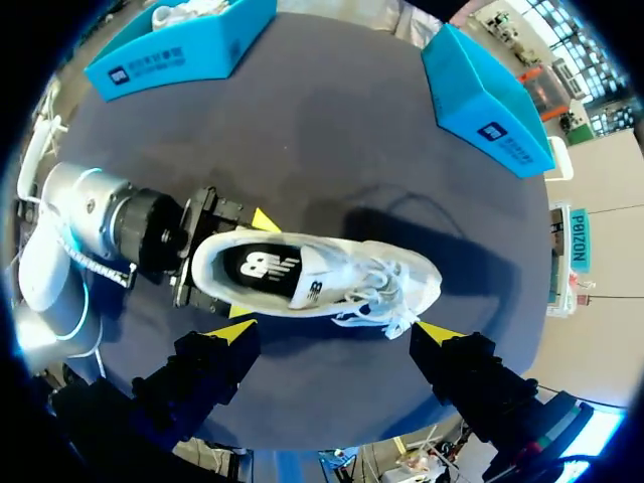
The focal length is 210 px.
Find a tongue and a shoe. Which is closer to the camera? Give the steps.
Tongue: at (327, 276), depth ≈ 16.8 cm
Shoe: at (374, 284), depth ≈ 19.7 cm
Compare the depths: 16.8 < 19.7
Answer: tongue
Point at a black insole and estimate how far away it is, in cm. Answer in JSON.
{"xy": [265, 267], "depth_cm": 21.6}
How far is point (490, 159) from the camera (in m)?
0.384
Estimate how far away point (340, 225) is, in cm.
28.1
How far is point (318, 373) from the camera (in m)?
0.264
